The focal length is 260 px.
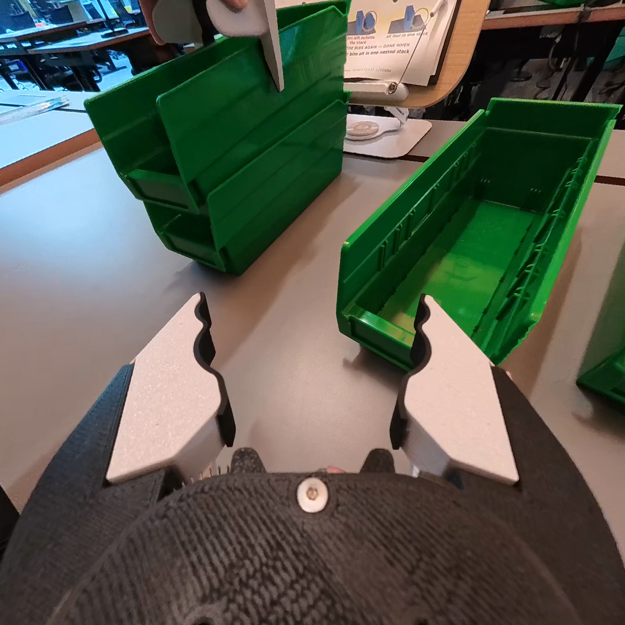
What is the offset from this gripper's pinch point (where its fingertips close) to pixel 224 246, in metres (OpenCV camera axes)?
(-0.088, -0.051, 0.107)

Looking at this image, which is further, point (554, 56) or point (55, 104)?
point (554, 56)

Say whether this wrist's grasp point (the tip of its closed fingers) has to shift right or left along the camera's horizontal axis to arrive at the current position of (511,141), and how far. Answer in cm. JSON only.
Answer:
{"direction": "right", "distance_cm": 21.7}

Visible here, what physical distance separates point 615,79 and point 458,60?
342.2 cm

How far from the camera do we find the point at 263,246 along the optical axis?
321 mm

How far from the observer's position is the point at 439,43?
304mm

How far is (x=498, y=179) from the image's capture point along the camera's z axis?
314 mm

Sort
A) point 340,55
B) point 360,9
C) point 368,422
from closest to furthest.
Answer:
point 368,422
point 340,55
point 360,9

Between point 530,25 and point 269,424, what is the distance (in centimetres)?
170.4

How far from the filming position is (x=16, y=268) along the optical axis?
36.9cm

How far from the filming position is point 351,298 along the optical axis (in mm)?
197

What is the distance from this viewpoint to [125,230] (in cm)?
39.8

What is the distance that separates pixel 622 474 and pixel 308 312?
0.24 metres

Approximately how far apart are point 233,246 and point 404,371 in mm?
204

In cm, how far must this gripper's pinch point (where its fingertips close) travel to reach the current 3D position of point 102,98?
24.3

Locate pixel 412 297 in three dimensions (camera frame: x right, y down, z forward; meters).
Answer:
(0.099, -0.015, 0.257)

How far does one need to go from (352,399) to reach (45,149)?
0.89 metres

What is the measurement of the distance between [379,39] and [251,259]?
325mm

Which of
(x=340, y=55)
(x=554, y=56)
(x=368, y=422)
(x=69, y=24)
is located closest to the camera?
(x=368, y=422)

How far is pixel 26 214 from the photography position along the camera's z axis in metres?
0.47

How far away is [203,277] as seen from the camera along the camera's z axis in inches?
12.33

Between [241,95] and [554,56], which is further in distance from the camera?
[554,56]

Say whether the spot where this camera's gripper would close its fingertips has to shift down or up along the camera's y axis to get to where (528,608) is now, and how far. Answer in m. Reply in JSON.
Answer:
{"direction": "down", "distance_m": 0.057}

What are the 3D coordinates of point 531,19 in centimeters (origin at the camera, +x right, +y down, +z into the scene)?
(84.0, -112.6, 100.6)

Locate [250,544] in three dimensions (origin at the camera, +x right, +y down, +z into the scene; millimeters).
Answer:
(-10, 39, 44)

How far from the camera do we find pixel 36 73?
314.2 cm

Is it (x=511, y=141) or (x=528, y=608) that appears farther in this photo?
(x=511, y=141)
